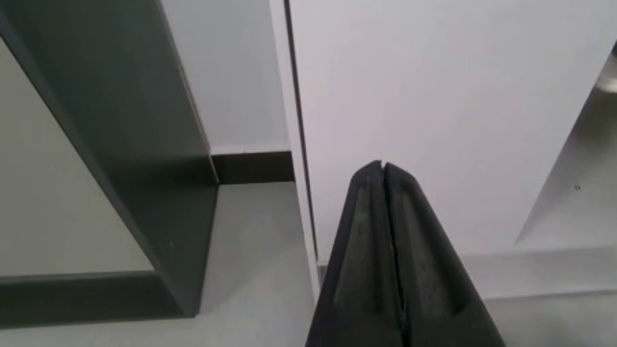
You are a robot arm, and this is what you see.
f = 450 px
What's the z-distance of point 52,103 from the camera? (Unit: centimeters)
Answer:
34.8 cm
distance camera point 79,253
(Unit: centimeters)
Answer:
49.2 cm
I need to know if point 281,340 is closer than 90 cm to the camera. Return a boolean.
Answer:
True
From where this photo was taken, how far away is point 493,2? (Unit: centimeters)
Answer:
28.7 cm
